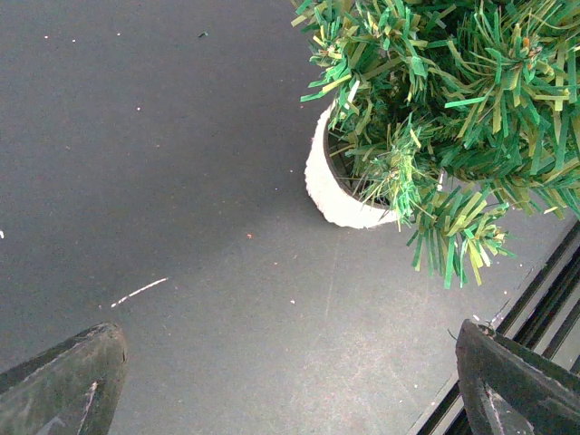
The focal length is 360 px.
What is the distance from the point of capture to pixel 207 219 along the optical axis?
0.933 ft

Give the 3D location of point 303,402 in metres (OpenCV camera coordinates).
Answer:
(0.009, 0.136, 0.265)

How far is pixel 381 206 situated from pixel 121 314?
7.79 inches

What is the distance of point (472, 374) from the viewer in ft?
0.273

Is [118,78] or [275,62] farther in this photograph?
[275,62]

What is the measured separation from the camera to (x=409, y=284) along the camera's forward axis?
0.311m

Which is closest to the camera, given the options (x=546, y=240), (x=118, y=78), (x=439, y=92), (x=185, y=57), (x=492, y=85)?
(x=492, y=85)

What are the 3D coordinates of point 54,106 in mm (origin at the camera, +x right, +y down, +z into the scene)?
(-187, -90, 278)

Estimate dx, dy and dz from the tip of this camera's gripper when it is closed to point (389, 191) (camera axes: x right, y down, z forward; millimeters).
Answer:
(37, -44, 40)

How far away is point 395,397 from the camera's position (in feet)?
0.928

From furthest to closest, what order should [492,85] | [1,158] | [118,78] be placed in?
[118,78], [1,158], [492,85]

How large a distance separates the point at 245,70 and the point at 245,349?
24.4 centimetres

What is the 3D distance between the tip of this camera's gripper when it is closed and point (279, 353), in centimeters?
18.8

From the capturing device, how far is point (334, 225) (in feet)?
1.014

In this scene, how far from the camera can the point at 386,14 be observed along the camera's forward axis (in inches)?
4.52

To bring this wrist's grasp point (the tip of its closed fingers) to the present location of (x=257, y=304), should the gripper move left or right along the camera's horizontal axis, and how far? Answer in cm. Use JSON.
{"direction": "left", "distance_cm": 2.6}

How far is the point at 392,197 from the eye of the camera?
0.136m

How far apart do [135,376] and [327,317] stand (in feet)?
0.480

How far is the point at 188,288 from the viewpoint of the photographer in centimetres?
26.7

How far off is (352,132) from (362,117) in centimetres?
1.9

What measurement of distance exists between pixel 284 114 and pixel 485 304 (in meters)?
0.253

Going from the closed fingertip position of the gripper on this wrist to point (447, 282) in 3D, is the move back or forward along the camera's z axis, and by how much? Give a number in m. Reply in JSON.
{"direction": "forward", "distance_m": 0.058}

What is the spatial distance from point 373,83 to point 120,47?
257mm

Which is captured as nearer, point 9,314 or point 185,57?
point 9,314

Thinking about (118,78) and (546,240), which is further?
(546,240)

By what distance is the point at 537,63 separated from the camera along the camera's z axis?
0.099 metres

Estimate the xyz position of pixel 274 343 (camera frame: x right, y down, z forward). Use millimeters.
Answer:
(-13, 93, 272)
